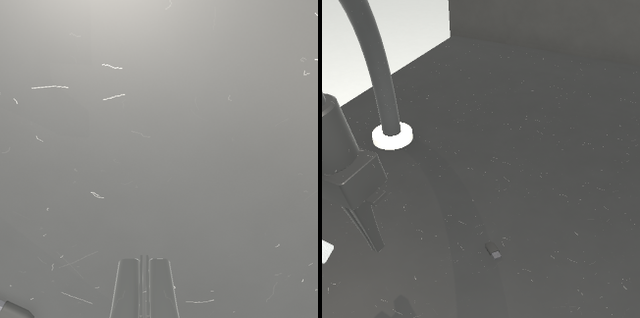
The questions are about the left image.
[request] Going 8 inches along the direction the fingers point: short of the plug still? Return JSON.
[reply] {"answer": false}
[request] need to line up on the plug, how much each way
(in inches) Return JSON. Use signs: + is left and down.
[reply] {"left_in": 3.8, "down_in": 4.6}
